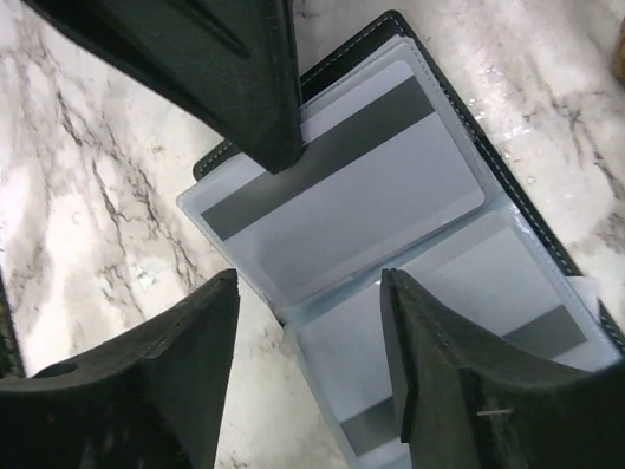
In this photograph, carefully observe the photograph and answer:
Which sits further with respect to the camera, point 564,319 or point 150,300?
point 150,300

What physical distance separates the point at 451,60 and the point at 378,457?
14.1 cm

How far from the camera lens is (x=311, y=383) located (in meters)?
0.167

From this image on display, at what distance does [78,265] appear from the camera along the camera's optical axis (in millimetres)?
226

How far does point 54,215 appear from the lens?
9.08 inches

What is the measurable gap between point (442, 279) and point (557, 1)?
101 mm

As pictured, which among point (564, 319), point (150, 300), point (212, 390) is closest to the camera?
point (212, 390)

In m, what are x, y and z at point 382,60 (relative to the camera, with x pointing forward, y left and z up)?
(0.131, -0.020, 0.050)

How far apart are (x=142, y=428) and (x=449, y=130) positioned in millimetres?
111

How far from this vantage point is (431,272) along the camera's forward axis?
15.1 cm

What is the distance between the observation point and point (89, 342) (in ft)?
0.741

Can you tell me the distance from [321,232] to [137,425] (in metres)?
0.091

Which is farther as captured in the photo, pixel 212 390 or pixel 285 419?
pixel 285 419

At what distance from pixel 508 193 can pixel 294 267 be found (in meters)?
0.078

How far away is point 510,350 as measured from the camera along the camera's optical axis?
8.3 cm

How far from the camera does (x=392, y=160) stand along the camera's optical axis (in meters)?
0.143

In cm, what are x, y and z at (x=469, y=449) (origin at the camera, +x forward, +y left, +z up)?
(6.3, -2.1, -2.9)

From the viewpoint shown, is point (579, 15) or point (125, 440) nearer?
point (125, 440)

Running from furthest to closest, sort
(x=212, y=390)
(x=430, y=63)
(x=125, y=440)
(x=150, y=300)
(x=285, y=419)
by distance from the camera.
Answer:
(x=150, y=300) → (x=285, y=419) → (x=430, y=63) → (x=212, y=390) → (x=125, y=440)

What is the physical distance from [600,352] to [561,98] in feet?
0.271

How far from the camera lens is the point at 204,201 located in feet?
0.512

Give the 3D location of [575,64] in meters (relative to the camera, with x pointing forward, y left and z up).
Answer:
(0.148, -0.088, 0.057)

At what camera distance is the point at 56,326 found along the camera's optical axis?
233mm
